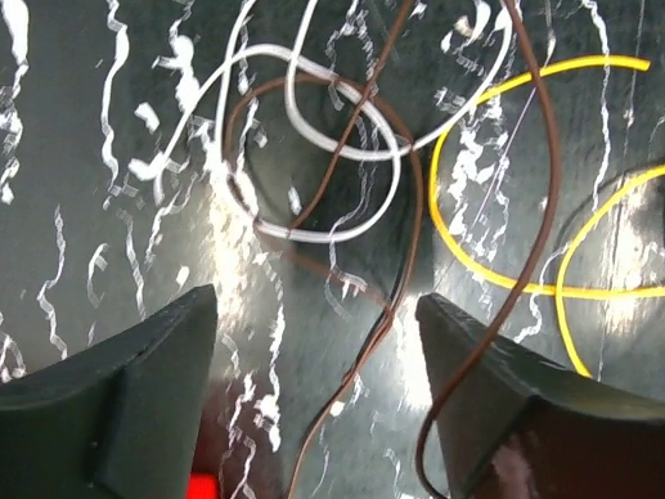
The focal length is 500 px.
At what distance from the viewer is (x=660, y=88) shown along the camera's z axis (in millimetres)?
189

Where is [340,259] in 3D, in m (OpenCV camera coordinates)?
(0.003, 0.004, 0.211)

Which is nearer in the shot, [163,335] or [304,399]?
[163,335]

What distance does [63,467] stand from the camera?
2.44 inches

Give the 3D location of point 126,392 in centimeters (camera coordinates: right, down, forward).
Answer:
(-3.3, 2.3, 8.1)

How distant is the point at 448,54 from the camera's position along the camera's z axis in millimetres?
191

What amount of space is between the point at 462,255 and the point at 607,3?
10.8 cm

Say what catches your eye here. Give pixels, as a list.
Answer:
- yellow cable (633, 293)
- brown cable (355, 368)

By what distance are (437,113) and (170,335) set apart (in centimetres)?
13.8

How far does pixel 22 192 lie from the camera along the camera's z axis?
212 mm

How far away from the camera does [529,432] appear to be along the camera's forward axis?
7.4cm

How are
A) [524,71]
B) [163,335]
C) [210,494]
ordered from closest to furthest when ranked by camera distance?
[163,335]
[524,71]
[210,494]

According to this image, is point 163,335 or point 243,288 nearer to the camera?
point 163,335

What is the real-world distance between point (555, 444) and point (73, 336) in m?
0.217

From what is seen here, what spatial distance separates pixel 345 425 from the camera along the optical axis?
0.747 feet

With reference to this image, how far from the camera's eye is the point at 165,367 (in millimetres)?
100

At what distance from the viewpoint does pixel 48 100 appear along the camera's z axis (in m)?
0.203

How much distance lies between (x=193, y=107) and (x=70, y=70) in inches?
2.09
